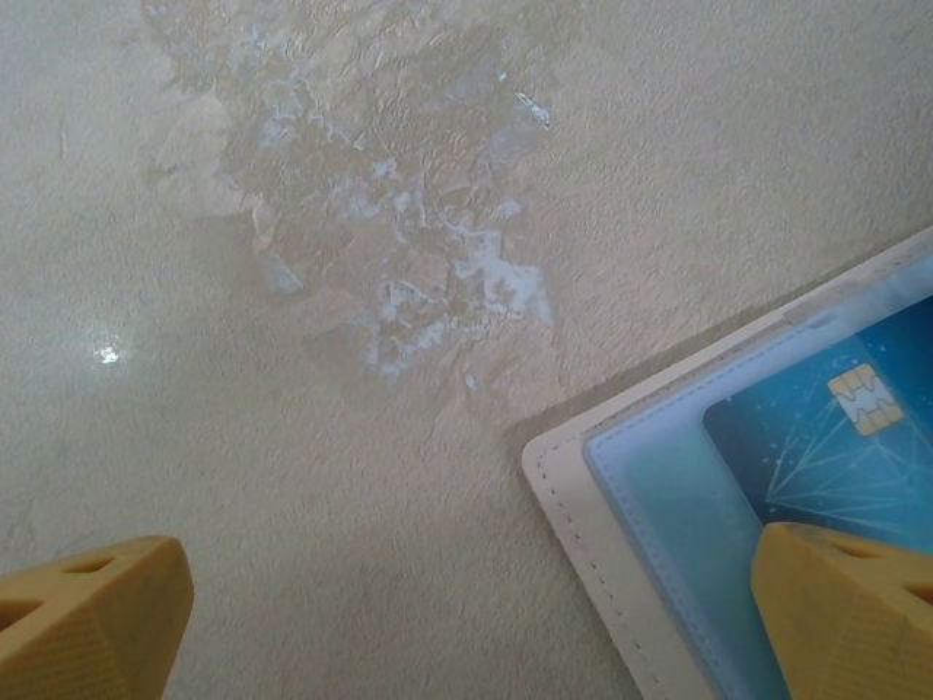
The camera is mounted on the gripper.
**Question:** For the fingers to point straight at the teal credit card at pixel (808,430), how much horizontal and vertical travel is needed in cm? A rough figure will do. Say it as you would aloud.
**Answer:** Right six centimetres; up one centimetre

**Question:** Teleop check — nudging the hand 4 centimetres forward, would it still be short of the teal credit card at pixel (808,430)?
**Answer:** No

